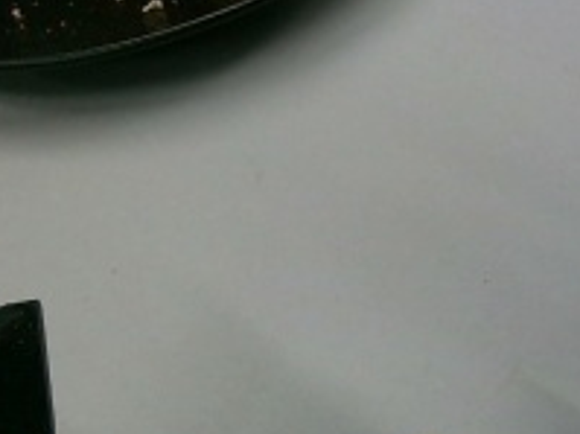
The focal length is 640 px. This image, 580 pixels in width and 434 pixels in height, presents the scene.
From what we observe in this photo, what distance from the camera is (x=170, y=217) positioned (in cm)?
15.9

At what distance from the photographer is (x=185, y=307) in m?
0.142

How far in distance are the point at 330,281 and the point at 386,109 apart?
56mm

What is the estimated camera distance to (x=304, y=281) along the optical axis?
142 mm

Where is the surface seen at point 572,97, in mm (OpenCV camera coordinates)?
(73, -31, 166)

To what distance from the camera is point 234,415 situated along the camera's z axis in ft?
0.406

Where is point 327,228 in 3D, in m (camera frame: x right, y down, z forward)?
(0.009, 0.003, 0.150)

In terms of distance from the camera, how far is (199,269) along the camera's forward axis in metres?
0.148

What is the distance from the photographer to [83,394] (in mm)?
131

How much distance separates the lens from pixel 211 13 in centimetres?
17.1

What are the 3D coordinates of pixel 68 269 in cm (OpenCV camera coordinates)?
(-5.4, 1.3, 15.4)

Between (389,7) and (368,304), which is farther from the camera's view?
(389,7)

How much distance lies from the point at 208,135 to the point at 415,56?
0.064 meters

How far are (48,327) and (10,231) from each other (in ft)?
0.116

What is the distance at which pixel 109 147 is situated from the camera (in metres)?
0.179

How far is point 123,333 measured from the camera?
140 mm

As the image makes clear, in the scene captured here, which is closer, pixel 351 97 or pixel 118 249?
pixel 118 249

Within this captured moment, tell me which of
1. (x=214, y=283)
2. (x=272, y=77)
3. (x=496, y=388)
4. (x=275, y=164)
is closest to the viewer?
(x=496, y=388)

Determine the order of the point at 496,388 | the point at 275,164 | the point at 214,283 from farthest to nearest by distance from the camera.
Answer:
the point at 275,164, the point at 214,283, the point at 496,388

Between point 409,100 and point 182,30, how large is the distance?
0.206 feet

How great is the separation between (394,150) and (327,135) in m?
0.019

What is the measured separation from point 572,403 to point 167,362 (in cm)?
8.1

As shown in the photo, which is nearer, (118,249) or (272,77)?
(118,249)
